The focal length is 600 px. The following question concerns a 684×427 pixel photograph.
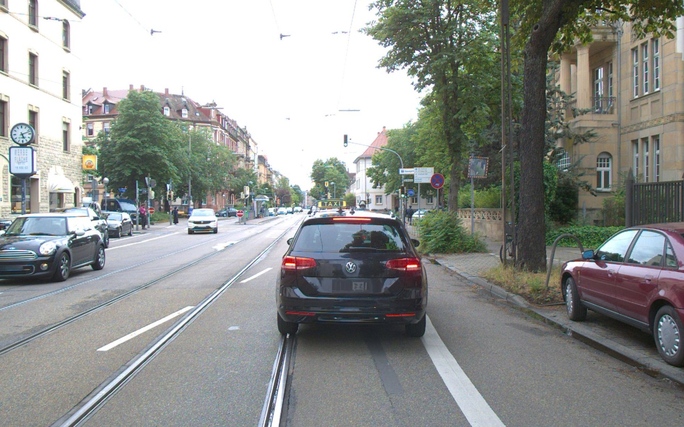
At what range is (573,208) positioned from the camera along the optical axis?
2871 centimetres

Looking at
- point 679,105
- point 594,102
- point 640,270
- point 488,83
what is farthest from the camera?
point 594,102

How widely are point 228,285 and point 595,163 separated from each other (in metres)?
22.4

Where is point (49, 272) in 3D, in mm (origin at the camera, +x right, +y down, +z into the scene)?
(-6241, 1209, 12865)

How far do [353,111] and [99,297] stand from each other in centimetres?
3691

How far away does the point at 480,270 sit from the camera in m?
15.5

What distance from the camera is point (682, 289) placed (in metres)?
6.24

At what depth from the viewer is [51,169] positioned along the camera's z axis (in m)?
40.0

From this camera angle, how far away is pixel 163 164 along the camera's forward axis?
6363 centimetres

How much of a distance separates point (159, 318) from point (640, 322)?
6209 millimetres

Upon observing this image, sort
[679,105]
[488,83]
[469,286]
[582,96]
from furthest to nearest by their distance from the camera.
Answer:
1. [582,96]
2. [679,105]
3. [488,83]
4. [469,286]

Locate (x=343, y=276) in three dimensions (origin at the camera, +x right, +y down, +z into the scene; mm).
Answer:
(14, 634, 6358)

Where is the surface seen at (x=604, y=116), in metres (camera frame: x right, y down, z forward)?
(12.59, -4.43, 28.71)

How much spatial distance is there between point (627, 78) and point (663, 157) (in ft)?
15.4

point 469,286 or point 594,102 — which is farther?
point 594,102

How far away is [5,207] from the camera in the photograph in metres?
33.8

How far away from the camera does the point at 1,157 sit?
110 ft

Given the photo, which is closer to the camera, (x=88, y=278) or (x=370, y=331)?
(x=370, y=331)

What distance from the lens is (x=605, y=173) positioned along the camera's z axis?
33144 mm

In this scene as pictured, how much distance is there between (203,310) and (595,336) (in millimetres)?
5559

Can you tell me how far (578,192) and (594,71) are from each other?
717cm

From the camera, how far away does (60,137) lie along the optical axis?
41541 mm

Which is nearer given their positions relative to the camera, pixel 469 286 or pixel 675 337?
pixel 675 337
